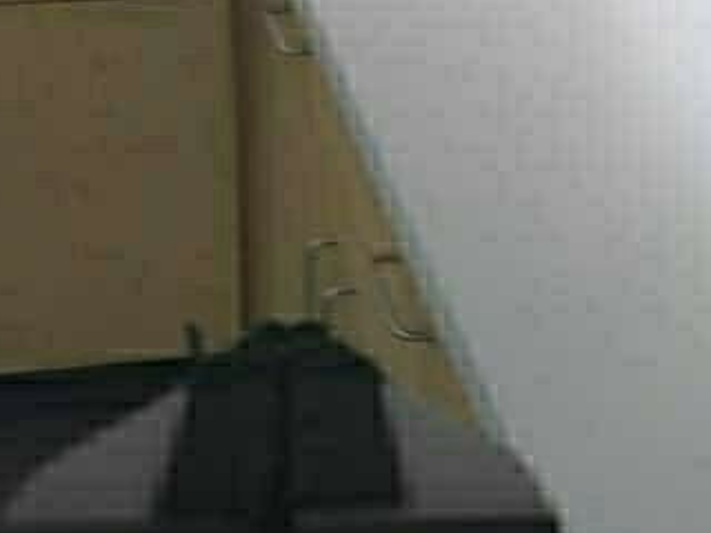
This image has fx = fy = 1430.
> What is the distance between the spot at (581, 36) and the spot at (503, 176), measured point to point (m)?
0.220 m
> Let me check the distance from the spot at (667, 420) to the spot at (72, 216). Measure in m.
1.107 m
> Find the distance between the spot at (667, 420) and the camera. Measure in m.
0.736 m
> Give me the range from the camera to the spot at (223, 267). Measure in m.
1.789 m
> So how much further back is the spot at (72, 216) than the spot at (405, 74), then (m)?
0.680 m
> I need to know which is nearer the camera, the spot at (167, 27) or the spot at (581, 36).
the spot at (581, 36)
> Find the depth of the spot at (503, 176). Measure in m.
0.923 m
